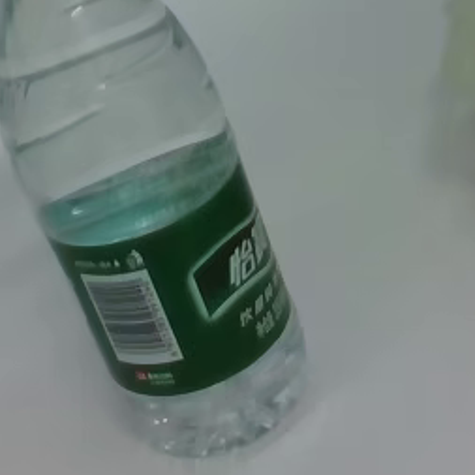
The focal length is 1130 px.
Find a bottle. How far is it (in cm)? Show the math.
Pixel: (115, 128)
Edges: (25, 189), (223, 113)
Size in pixels = sqrt((223 - 25)^2 + (189 - 113)^2) = 212 px
Actual size: about 5.8 cm
Distance = focal length * actual size / size in pixels = 1130 * 5.8 / 212 = 30.9 cm
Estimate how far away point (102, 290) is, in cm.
31.1
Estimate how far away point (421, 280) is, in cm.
38.2
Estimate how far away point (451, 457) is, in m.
0.31
